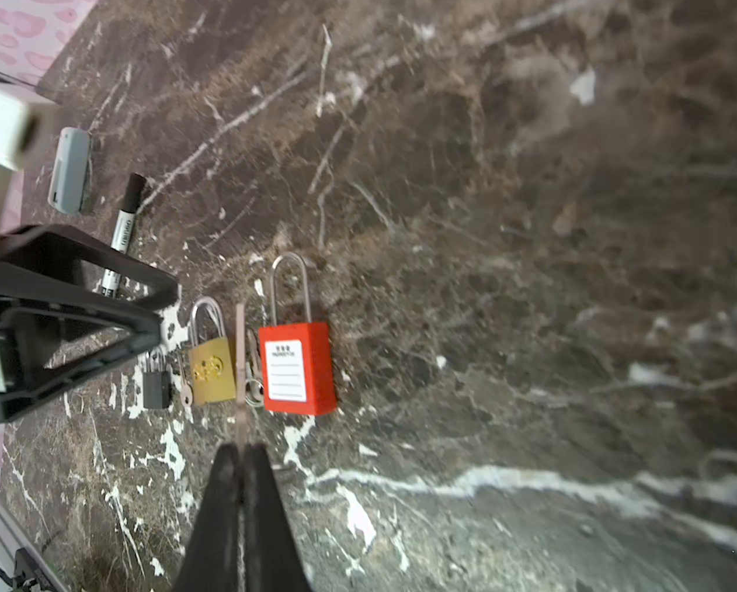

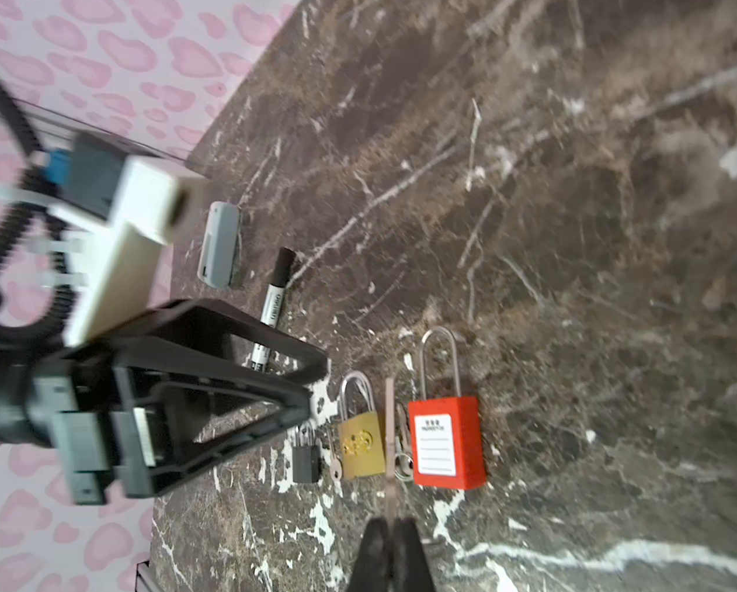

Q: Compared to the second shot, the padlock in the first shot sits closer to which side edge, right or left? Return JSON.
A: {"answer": "left"}
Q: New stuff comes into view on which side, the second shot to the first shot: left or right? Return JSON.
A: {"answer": "right"}
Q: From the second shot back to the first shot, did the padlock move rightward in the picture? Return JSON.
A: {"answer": "no"}
